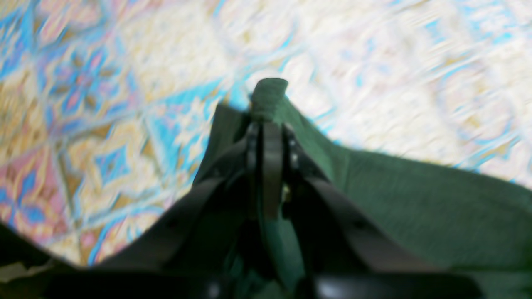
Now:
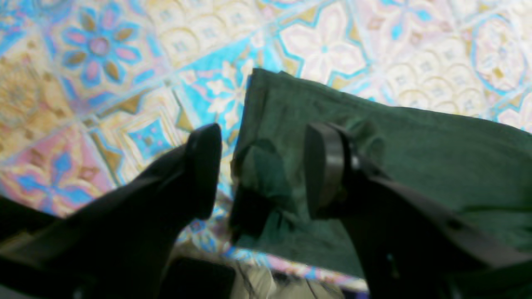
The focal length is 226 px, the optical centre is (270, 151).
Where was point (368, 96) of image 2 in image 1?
[334, 138]
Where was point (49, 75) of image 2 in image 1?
[36, 101]
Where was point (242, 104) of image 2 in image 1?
[207, 136]
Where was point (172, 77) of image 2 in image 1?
[144, 110]
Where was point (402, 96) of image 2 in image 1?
[368, 141]
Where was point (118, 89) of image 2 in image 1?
[92, 117]
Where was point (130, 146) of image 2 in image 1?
[92, 170]
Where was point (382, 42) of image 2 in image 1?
[347, 90]
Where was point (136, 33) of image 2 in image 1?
[119, 72]
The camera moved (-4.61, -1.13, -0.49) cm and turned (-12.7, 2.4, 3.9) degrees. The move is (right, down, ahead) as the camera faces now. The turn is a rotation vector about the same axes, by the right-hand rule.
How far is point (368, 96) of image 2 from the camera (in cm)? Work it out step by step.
In image 1: (334, 138)
Lens distortion: small
Corrected for the turn = (334, 138) rotated by (12.7, -2.4, -3.9) degrees = (323, 82)
Disparity in x = 323 - 368 = -45 px
Pixels from centre = 323 - 270 = 53 px
Depth = (focal length × move right - pixels from centre × move ahead) / disparity = (226 × (-4.61) - 53 × (-0.49)) / (-45) = (-1041.86 - (-25.97)) / (-45) = -1015.89 / (-45) = 22.6 cm
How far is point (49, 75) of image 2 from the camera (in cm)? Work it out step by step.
In image 1: (36, 101)
Lens distortion: small
Corrected for the turn = (36, 101) rotated by (12.7, -2.4, -3.9) degrees = (-8, 60)
Disparity in x = -8 - 49 = -57 px
Pixels from centre = -8 - 270 = -278 px
Depth = (focal length × move right - pixels from centre × move ahead) / disparity = (226 × (-4.61) - (-278) × (-0.49)) / (-57) = (-1041.86 - 136.22) / (-57) = -1178.08 / (-57) = 20.7 cm
